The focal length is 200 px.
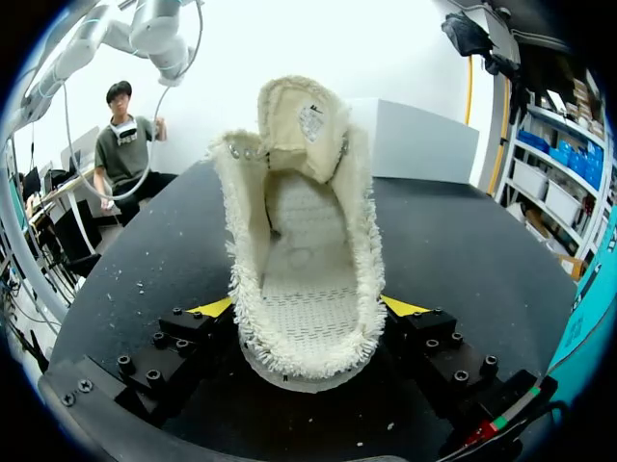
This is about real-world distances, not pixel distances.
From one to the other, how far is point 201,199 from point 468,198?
45.8cm

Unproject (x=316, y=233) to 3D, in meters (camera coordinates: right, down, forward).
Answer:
(0.006, 0.004, 0.153)

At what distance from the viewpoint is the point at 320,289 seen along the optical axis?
0.11 metres

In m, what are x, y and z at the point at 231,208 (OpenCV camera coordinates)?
(-0.039, -0.010, 0.098)

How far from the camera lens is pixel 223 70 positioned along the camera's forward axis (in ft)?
3.47

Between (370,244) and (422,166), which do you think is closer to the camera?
(370,244)

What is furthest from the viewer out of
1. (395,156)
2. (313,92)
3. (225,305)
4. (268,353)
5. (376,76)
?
(376,76)

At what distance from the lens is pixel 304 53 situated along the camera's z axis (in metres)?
1.06

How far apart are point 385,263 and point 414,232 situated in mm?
69

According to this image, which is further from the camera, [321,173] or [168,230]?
[168,230]

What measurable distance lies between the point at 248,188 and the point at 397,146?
0.974 feet

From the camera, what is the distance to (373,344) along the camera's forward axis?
65 mm

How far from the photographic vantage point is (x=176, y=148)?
1.32 metres

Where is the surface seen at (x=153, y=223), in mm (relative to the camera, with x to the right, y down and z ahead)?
(-194, -5, 201)

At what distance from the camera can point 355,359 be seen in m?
0.06

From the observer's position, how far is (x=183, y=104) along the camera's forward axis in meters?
1.13

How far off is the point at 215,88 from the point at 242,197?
1577mm

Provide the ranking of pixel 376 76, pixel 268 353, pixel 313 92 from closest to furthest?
1. pixel 268 353
2. pixel 313 92
3. pixel 376 76

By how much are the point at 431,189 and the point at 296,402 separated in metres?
0.37

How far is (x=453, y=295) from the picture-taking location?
0.13 meters

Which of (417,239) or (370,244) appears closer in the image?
(370,244)

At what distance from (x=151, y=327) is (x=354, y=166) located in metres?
0.17

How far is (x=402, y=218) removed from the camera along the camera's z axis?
0.22m
